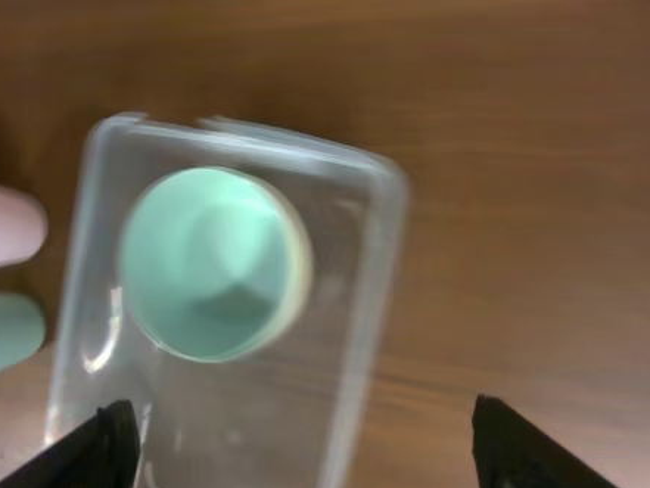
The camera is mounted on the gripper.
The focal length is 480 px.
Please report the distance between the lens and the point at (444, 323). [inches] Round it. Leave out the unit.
13
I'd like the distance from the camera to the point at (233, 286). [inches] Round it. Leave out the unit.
14
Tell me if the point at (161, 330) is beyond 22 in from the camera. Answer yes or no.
no
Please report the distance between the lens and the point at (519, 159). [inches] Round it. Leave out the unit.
13
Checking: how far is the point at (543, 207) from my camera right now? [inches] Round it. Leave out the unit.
12
